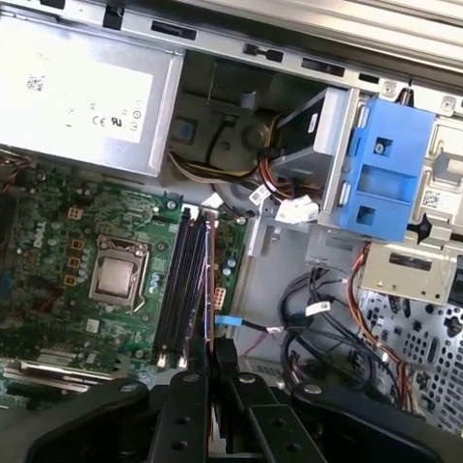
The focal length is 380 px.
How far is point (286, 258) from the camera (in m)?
0.41
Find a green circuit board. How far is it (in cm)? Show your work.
Pixel: (90, 246)
Edges: (48, 363), (84, 180)
Size in pixels = sqrt((84 - 48)^2 + (363 - 180)^2) = 187 px
Real size: about 17.4 cm
Distance = focal length * real size / size in pixels = 380 * 17.4 / 187 = 35.4 cm
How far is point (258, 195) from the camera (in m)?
0.36
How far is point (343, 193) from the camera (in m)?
0.24
